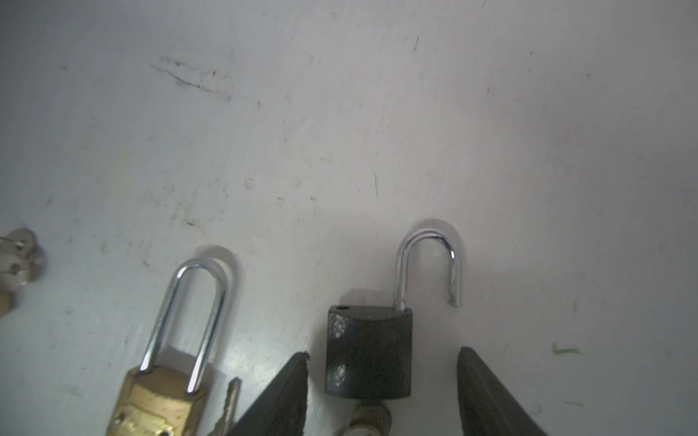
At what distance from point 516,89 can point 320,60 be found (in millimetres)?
85

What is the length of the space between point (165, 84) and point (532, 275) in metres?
0.18

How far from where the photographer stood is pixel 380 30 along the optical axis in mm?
106

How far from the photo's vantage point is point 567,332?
3.68 inches

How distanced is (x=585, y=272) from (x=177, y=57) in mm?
195

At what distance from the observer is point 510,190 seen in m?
0.10

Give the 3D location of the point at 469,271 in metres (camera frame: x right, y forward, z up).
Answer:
(0.038, 0.097, -0.015)

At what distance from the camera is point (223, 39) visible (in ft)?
0.36

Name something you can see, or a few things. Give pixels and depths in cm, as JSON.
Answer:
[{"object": "black padlock", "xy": [368, 362], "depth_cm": 8.9}, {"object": "long-shackled brass padlock", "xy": [162, 400], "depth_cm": 9.2}, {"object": "shackle", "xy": [430, 241], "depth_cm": 9.9}]

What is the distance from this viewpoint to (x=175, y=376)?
0.324 feet

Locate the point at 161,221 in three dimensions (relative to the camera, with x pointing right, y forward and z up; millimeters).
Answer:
(-93, 106, 4)

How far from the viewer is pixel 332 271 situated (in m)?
0.10

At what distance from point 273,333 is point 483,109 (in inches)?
4.88

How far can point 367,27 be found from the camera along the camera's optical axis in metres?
0.11

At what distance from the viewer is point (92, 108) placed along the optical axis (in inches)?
4.40
